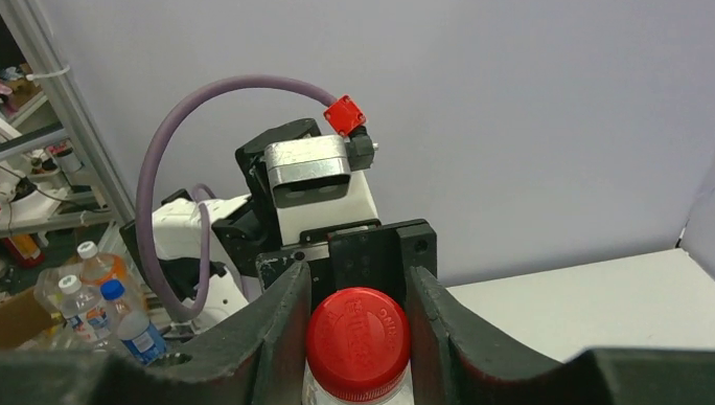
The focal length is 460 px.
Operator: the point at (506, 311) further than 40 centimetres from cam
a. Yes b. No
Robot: a. Yes
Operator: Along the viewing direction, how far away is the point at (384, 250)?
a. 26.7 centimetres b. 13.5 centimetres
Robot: a. 26.7 centimetres
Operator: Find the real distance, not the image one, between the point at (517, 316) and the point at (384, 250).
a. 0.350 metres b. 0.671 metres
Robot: b. 0.671 metres
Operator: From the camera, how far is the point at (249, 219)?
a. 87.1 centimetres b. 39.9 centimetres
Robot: b. 39.9 centimetres
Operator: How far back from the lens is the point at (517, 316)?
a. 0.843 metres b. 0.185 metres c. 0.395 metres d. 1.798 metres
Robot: a. 0.843 metres
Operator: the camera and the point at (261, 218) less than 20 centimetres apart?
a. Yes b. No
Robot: b. No
